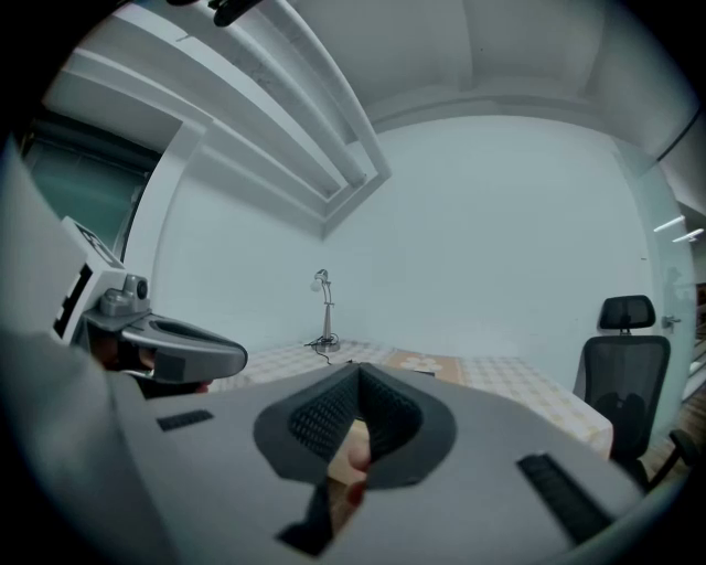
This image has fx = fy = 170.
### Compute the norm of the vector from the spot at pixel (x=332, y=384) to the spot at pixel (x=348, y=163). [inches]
47.2 in

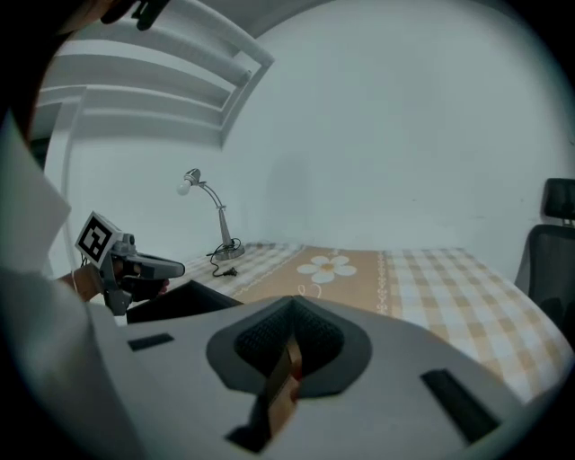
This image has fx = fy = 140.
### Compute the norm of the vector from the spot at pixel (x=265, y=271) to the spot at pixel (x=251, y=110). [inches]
35.5 in

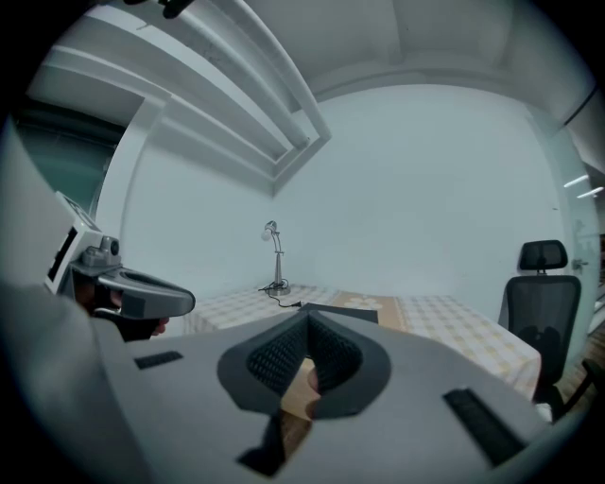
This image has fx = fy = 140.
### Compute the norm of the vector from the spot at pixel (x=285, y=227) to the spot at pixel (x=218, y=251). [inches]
19.9 in

